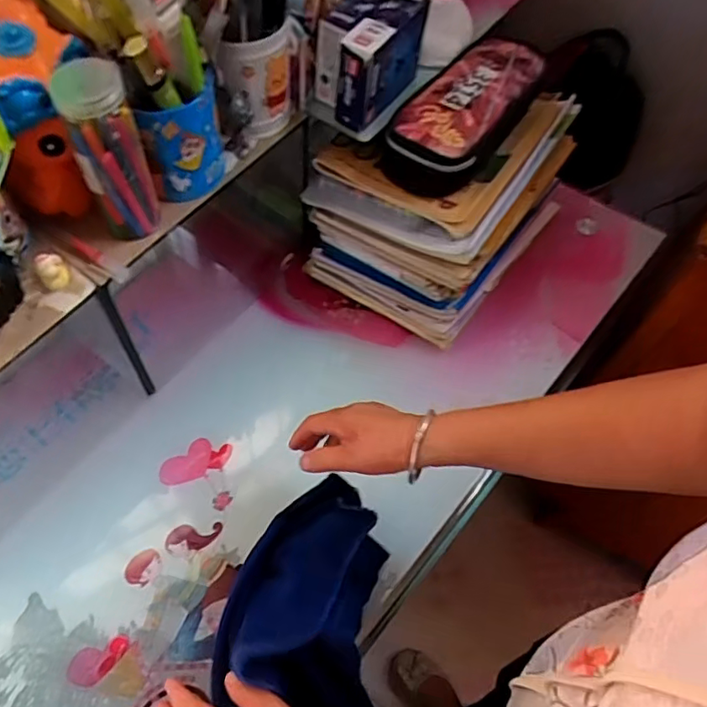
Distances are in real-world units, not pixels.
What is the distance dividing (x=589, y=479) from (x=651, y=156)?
3.111 feet

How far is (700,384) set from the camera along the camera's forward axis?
386 millimetres

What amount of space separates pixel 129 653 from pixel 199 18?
0.588m

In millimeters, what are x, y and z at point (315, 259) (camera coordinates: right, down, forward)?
(-57, -121, 774)

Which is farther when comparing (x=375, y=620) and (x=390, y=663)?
(x=390, y=663)

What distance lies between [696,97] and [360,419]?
3.158 ft

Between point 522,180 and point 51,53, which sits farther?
point 522,180

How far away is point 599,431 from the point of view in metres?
0.412

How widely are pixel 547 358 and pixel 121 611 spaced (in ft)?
1.957

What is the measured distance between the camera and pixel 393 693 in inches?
44.96

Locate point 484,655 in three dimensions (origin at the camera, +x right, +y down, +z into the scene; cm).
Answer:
(28.9, 67.8, 118.5)

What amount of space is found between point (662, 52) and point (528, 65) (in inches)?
23.44

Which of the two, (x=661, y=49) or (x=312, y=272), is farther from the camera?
(x=661, y=49)

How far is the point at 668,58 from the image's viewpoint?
1130mm

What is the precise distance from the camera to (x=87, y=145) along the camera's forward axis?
0.447 m

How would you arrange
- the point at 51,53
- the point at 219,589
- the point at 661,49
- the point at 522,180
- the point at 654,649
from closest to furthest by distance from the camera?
the point at 654,649 < the point at 51,53 < the point at 219,589 < the point at 522,180 < the point at 661,49

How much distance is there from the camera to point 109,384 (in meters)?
0.673

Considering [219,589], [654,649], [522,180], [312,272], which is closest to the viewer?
[654,649]

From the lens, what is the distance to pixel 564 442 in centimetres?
42.0

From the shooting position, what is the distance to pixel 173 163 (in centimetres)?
52.5

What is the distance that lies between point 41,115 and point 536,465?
18.78 inches

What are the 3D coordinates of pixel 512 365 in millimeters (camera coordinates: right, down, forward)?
(200, 22, 742)

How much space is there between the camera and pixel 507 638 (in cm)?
121.2
